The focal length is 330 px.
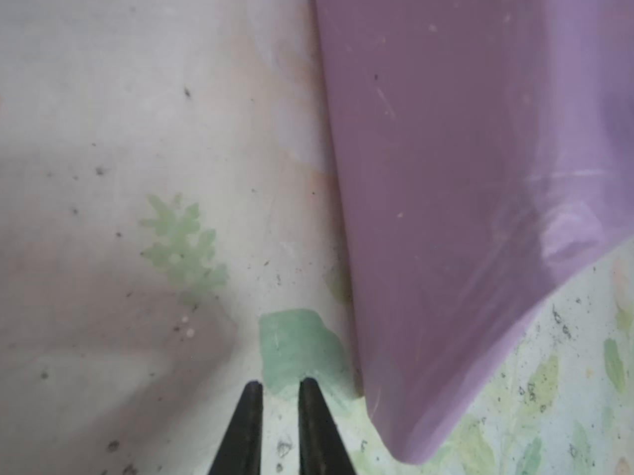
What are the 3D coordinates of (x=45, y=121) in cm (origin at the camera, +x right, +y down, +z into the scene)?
(-7.3, -2.9, 8.0)

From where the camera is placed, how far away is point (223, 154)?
108 millimetres

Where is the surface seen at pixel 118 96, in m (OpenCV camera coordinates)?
(-0.058, -0.039, 0.090)

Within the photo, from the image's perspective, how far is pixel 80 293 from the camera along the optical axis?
0.284 feet

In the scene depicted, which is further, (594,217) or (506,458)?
(506,458)

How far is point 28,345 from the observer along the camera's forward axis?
0.080 meters

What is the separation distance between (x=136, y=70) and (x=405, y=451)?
139mm

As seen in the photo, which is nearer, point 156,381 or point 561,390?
point 156,381

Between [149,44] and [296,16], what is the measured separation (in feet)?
0.190

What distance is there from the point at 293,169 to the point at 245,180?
2.0 cm

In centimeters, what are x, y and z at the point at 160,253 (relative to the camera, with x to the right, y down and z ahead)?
(-4.8, 0.4, 9.8)

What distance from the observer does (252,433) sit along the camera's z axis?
0.076 meters

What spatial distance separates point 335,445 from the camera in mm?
74

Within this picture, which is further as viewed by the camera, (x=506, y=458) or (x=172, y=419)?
(x=506, y=458)

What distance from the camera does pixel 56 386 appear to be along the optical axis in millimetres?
84

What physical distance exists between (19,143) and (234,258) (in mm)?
66

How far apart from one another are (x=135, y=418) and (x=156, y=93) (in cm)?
9.0

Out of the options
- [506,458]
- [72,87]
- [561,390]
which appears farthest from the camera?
[561,390]

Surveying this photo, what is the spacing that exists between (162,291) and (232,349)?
0.098 feet

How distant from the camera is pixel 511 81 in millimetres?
65

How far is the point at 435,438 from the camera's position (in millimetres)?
110

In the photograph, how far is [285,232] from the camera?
123mm

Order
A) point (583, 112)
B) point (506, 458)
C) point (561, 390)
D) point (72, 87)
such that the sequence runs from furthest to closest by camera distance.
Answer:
point (561, 390), point (506, 458), point (72, 87), point (583, 112)
